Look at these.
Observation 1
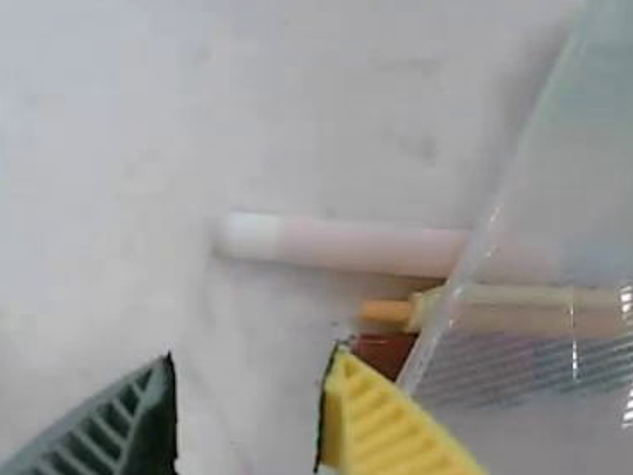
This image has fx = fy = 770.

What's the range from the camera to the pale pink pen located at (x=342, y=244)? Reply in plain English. 7.6 inches from the camera.
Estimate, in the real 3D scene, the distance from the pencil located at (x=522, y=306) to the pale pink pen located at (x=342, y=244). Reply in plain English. Close to 1.7 inches.
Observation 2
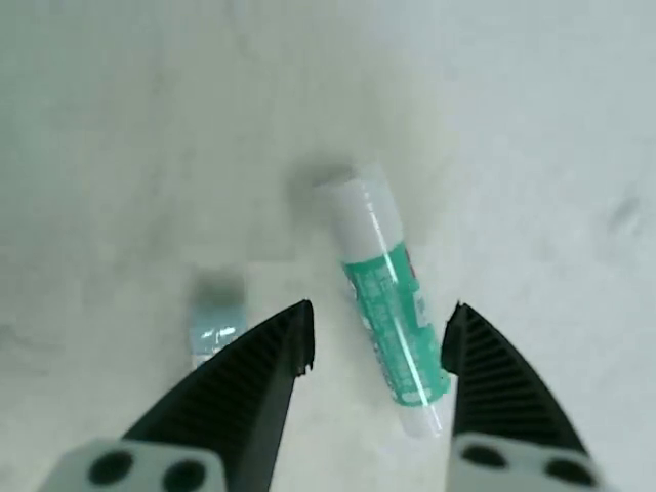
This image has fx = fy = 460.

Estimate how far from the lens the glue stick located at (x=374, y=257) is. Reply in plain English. Depth: 5.1 inches.
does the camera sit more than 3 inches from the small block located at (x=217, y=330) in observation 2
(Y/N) Y
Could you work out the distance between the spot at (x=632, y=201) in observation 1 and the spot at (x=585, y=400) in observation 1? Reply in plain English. 1.9 inches
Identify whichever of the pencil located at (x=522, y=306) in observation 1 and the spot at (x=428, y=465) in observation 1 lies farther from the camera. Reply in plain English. Farther: the pencil located at (x=522, y=306) in observation 1
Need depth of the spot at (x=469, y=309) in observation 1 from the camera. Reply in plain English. It's about 7.1 inches away.
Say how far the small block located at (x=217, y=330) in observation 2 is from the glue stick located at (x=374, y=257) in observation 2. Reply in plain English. approx 1.9 inches
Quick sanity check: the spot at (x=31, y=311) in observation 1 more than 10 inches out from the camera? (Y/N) N
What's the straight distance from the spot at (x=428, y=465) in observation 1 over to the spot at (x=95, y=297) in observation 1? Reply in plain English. My estimate is 4.3 inches.
